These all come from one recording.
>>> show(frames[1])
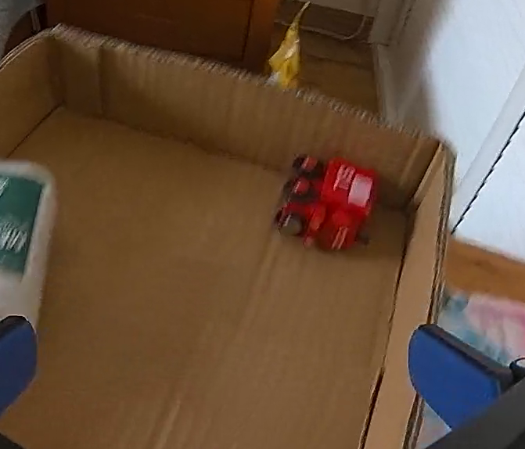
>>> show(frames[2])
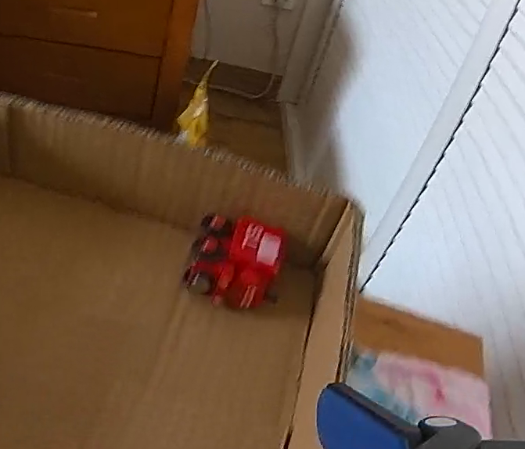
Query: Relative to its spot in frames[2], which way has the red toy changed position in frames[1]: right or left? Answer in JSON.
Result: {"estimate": "right"}
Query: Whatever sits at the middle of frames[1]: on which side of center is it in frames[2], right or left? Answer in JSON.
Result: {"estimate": "left"}
